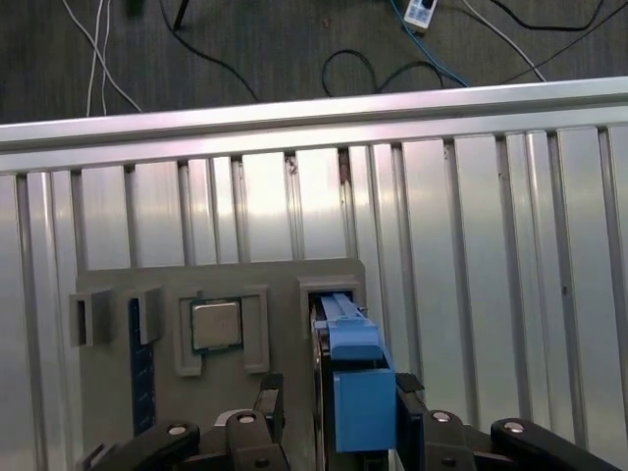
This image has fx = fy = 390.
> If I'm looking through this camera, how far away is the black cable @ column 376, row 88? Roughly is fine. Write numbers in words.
forty-five inches
